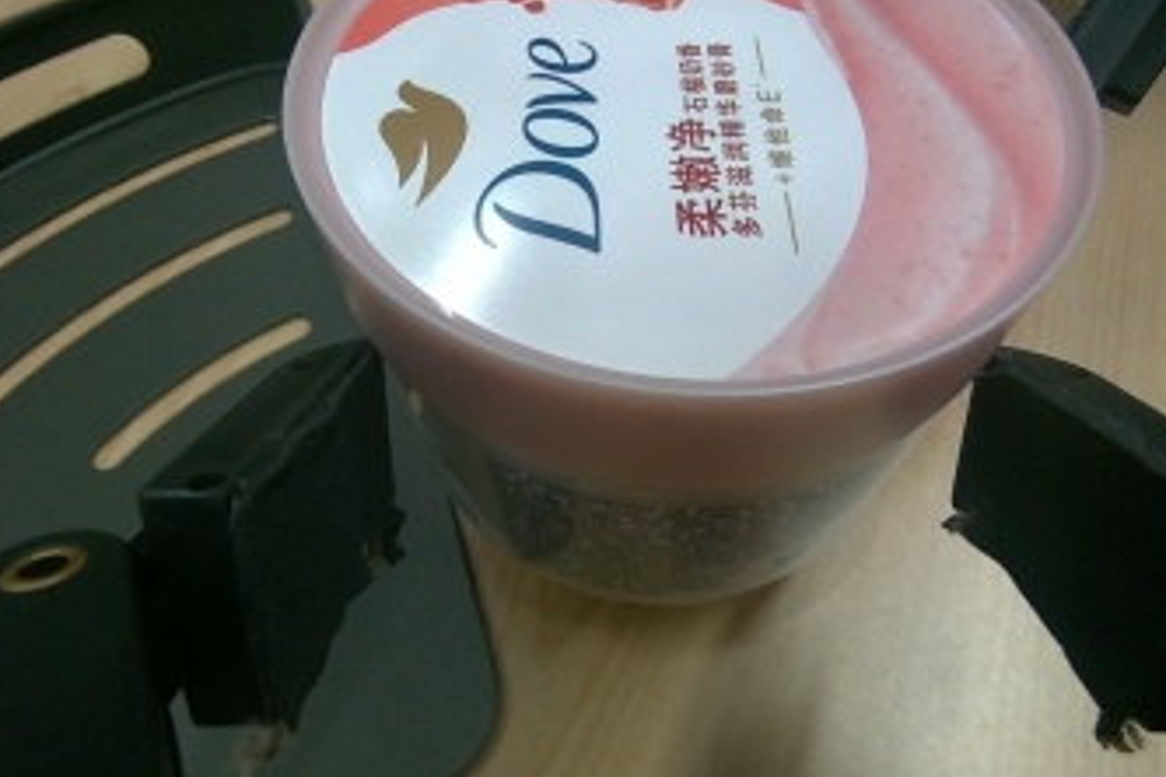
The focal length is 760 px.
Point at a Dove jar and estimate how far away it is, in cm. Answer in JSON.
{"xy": [695, 169], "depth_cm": 7.6}
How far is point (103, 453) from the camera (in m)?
0.18
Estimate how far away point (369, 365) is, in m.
0.09
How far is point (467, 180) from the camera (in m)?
0.07
